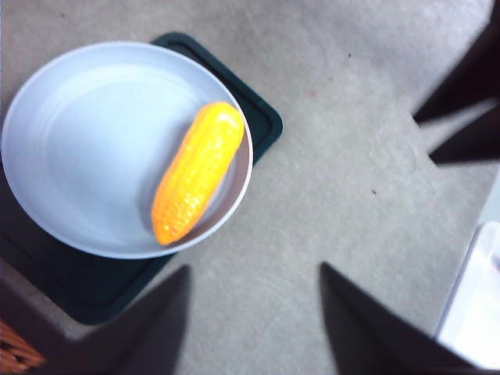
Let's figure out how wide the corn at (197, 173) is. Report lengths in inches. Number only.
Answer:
1.7
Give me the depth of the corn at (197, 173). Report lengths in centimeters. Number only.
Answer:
29.0
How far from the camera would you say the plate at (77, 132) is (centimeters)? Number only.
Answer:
31.7
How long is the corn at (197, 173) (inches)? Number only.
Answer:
5.2
